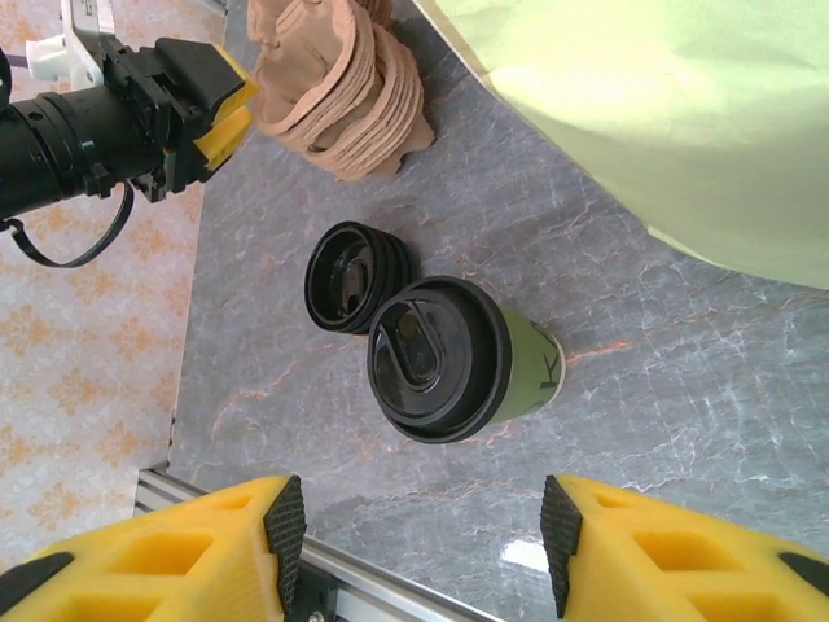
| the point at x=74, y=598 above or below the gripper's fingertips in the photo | below |
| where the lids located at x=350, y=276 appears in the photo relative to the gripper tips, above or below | above |
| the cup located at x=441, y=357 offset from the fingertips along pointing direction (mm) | 150 |
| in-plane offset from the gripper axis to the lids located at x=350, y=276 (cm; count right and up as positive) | [-5.8, -9.0] |
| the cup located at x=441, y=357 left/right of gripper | right |
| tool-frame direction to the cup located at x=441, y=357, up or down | down |
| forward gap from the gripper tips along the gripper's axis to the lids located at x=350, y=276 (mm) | 322 |
